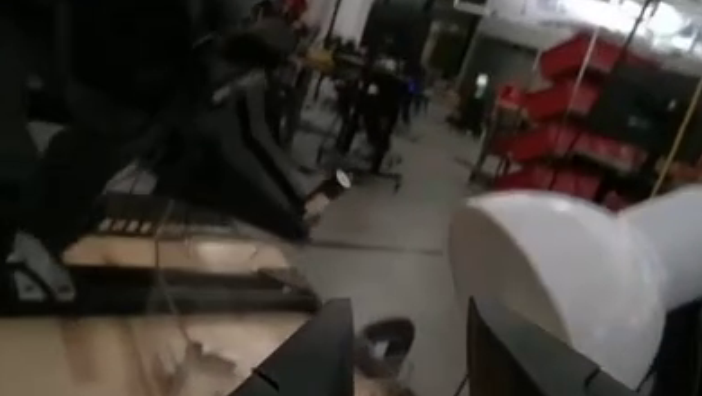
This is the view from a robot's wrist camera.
How far away from the viewer does pixel x=612, y=168 sit? Answer: Pixel x=612, y=168 sits about 313 centimeters away.
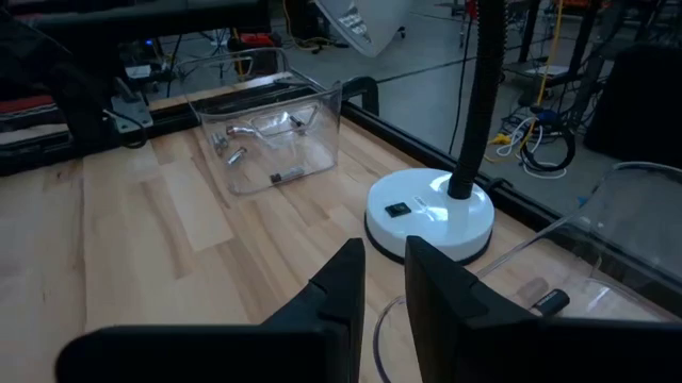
How far away from the viewer does pixel x=203, y=238 sit? Answer: Pixel x=203, y=238 sits about 35 centimeters away.
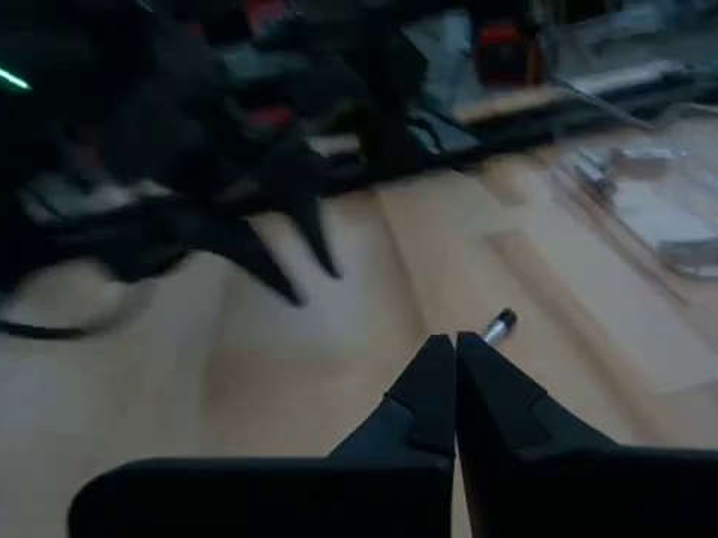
How far away from the viewer does pixel x=130, y=159 sit? Answer: Pixel x=130, y=159 sits about 24 centimeters away.
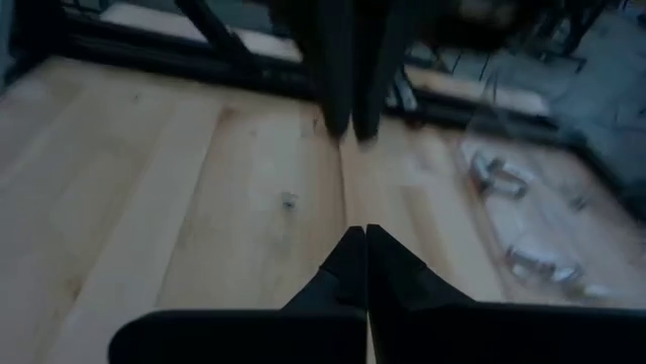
How far away from the viewer does pixel x=172, y=188 sit? Answer: Pixel x=172, y=188 sits about 28 centimeters away.
